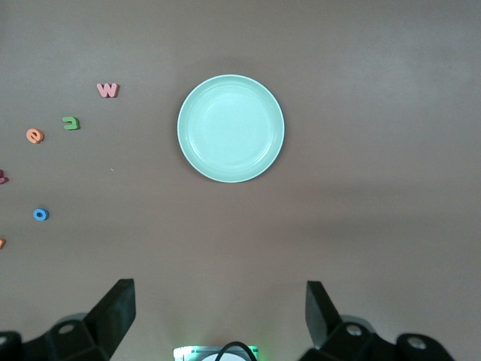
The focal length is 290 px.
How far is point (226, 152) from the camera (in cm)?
56.6
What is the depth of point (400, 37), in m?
0.54
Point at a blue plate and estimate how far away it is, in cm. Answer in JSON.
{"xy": [231, 119], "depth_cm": 55.4}
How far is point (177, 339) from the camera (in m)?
0.67
